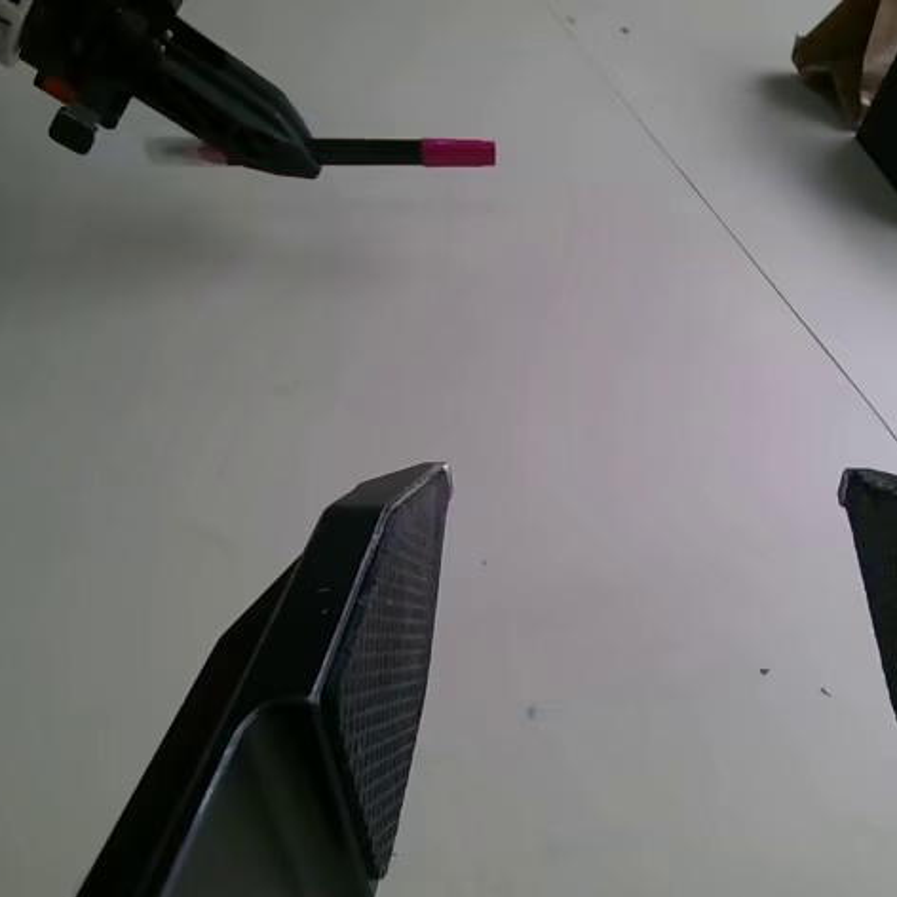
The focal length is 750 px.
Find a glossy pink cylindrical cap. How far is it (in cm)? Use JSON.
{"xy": [439, 152], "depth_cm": 32.9}
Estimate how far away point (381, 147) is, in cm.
32.1
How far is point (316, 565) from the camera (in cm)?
7.0
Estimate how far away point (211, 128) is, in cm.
28.7
